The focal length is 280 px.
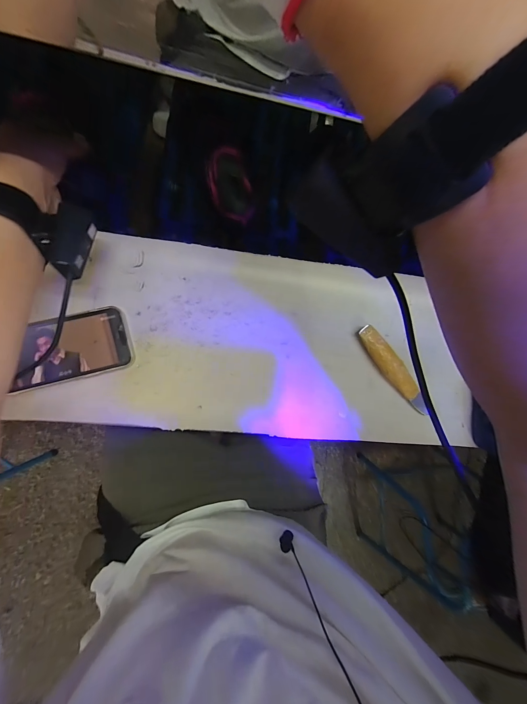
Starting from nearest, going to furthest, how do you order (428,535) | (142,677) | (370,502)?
(142,677) < (428,535) < (370,502)

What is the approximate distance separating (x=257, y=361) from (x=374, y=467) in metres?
0.985

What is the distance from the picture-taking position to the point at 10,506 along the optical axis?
2.980ft

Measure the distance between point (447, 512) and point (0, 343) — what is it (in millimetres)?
1507

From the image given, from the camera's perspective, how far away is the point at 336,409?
1.377 ft

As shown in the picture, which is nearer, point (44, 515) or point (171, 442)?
point (171, 442)

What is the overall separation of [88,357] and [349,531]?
1.227 meters

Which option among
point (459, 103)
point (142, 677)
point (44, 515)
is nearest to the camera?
point (459, 103)

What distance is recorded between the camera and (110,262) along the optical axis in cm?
37.2

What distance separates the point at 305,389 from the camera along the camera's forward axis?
0.415m

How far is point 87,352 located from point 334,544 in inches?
47.39

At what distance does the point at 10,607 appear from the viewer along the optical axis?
0.930 metres

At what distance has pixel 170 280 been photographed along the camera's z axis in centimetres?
38.5

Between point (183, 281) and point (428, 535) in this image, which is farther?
point (428, 535)

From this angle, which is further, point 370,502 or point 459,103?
point 370,502

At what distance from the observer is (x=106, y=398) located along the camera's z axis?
36.2 centimetres

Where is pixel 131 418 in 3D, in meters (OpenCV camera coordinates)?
(-0.174, 0.087, 0.369)

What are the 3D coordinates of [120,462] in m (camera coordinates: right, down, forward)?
(-0.272, 0.210, 0.533)

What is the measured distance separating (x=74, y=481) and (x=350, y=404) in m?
1.094

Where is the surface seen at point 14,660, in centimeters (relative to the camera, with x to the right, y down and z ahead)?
(-81.1, 100.6, 91.7)

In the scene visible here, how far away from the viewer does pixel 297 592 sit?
279 mm

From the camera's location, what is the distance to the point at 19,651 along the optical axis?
3.028 ft

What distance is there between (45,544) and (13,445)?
35.7 cm
